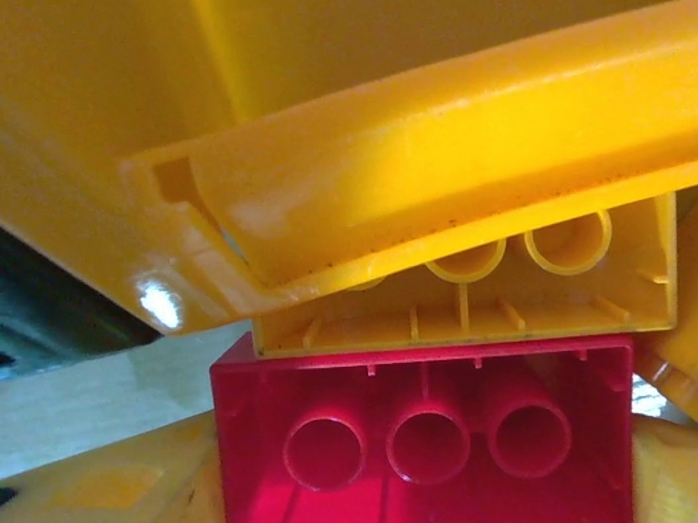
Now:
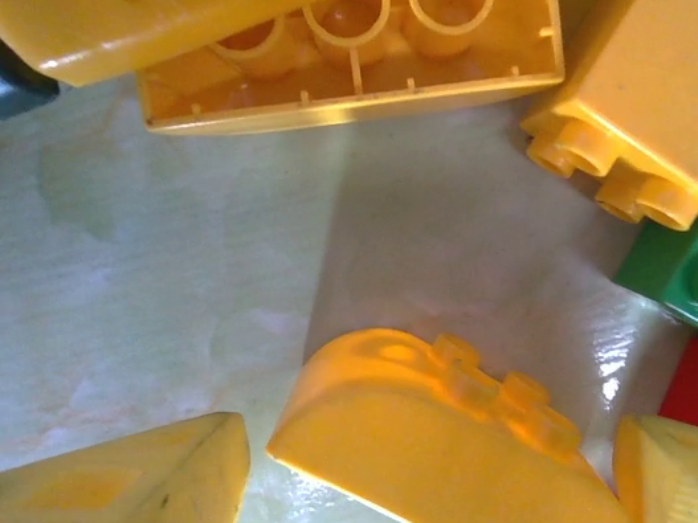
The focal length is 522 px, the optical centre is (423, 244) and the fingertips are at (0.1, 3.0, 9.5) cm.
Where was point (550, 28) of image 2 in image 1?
[665, 277]
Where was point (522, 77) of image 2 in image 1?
[633, 324]
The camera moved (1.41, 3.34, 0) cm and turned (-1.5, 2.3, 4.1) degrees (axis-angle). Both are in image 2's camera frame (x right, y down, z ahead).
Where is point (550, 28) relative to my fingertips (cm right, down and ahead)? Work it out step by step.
In image 1: (665, 277)
Lens distortion: small
With the camera's turn undone = (665, 277) rotated by (1.5, -2.3, -4.1) degrees = (641, 247)
Disparity in y = 247 - 28 = 219 px
Pixels from centre = 247 - 244 = 3 px
Depth = (focal length * move down - pixels from centre * move ahead) / disparity = (522 * 3.34 - 3 * 0) / 219 = (1743.48 - 0) / 219 = 1743.48 / 219 = 8.0 cm
Right of the camera = (x - centre x) * depth / focal length = (550 - 423) * 8.0 / 522 = 1.9 cm
Down from the camera = (y - centre y) * depth / focal length = (28 - 244) * 8.0 / 522 = -3.3 cm
From the fingertips = (right, down, depth) - fingertips = (1.9, -3.3, 8.0) - (0.1, 3.0, 9.5) = (1.8, -6.3, -1.5) cm
Between the fingers? no
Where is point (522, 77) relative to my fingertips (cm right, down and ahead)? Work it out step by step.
In image 1: (633, 324)
Lens distortion: small
With the camera's turn undone = (633, 324) rotated by (1.5, -2.3, -4.1) degrees = (613, 295)
Disparity in y = 295 - 77 = 218 px
Pixels from centre = 295 - 244 = 51 px
Depth = (focal length * move down - pixels from centre * move ahead) / disparity = (522 * 3.34 - 51 * 0) / 218 = (1743.48 - 0) / 218 = 1743.48 / 218 = 8.0 cm
Right of the camera = (x - centre x) * depth / focal length = (522 - 423) * 8.0 / 522 = 1.5 cm
Down from the camera = (y - centre y) * depth / focal length = (77 - 244) * 8.0 / 522 = -2.6 cm
From the fingertips = (right, down, depth) - fingertips = (1.5, -2.6, 8.0) - (0.1, 3.0, 9.5) = (1.4, -5.6, -1.5) cm
Between the fingers? no
